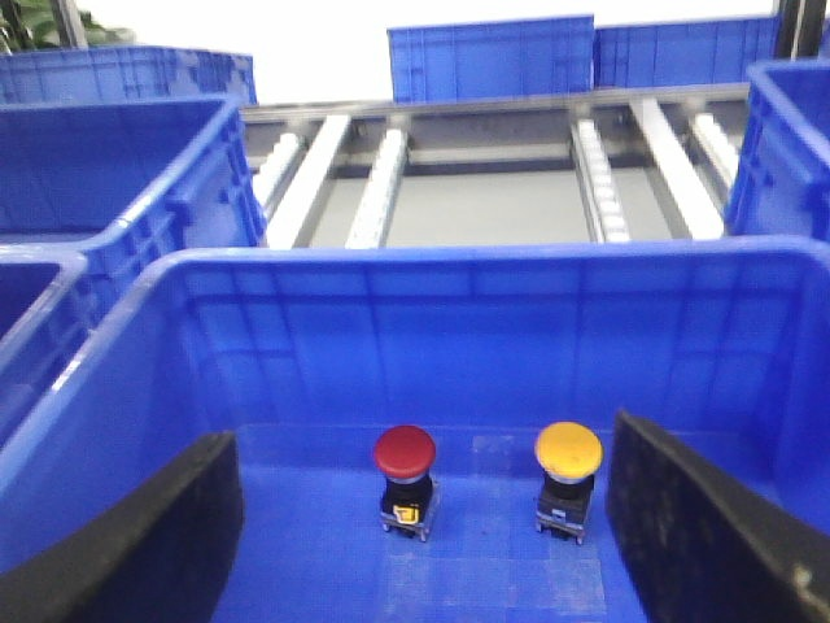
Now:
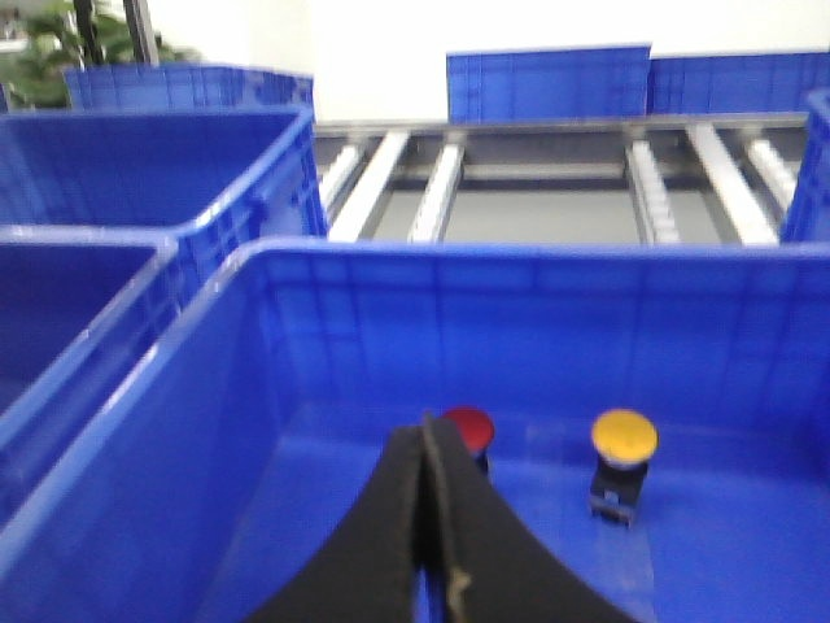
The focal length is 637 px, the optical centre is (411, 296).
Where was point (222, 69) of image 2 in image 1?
[151, 50]
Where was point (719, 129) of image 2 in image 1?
[662, 103]
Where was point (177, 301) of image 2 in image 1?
[89, 323]
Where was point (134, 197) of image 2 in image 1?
[52, 198]
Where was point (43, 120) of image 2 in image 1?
out of view
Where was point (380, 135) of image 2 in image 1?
[320, 119]
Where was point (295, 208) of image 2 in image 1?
[225, 207]
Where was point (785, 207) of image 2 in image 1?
[729, 185]
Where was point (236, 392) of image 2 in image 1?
[157, 424]
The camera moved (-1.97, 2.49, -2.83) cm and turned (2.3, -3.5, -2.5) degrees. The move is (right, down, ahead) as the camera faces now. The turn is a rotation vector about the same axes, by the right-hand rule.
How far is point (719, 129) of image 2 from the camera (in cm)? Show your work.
Match in image 1: (662, 103)
Lens distortion: small
With the camera's turn undone = (662, 103) rotated by (-2.3, 3.5, 2.5) degrees = (713, 138)
Shift in y = 138 - 129 = 9 px, too small to triangulate
Depth by eye ~ 103.3 cm
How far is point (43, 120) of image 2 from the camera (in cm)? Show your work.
Match in image 1: out of view, so can't triangulate
Depth by eye ~ 81.7 cm
